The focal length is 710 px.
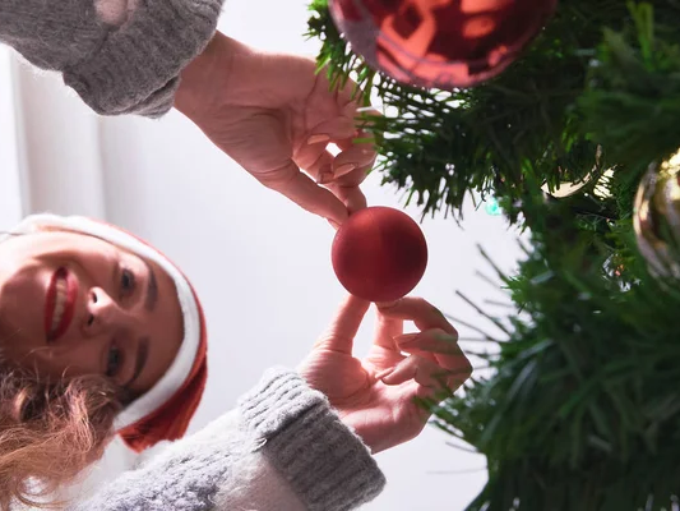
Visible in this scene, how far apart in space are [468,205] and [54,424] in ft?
1.76

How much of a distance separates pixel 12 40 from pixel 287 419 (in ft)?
1.14

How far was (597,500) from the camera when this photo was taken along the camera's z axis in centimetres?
23

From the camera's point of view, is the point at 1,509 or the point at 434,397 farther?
the point at 1,509

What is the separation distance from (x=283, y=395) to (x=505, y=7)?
0.38m

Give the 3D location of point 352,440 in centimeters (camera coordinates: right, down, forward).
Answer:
(1, 14, 54)

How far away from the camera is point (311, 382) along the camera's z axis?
61cm

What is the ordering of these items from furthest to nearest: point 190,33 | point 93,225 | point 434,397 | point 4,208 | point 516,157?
point 4,208 → point 93,225 → point 190,33 → point 516,157 → point 434,397

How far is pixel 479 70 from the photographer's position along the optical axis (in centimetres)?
27

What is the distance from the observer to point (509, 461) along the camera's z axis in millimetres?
241

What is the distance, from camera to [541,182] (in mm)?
431

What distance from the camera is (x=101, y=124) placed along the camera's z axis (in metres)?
1.20

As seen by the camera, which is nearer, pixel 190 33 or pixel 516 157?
pixel 516 157

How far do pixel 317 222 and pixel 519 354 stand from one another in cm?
84

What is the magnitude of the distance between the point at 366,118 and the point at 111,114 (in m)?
0.30

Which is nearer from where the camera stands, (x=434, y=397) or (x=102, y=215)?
(x=434, y=397)

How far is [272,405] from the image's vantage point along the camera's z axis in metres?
0.57

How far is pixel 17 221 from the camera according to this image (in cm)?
104

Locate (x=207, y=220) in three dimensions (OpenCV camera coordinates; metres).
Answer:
(-0.21, -0.06, 1.14)

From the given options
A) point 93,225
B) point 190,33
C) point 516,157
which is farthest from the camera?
point 93,225

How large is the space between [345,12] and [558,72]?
3.7 inches

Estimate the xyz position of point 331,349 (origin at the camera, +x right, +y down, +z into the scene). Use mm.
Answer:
(-8, 82, 616)

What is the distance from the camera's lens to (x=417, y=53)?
27cm
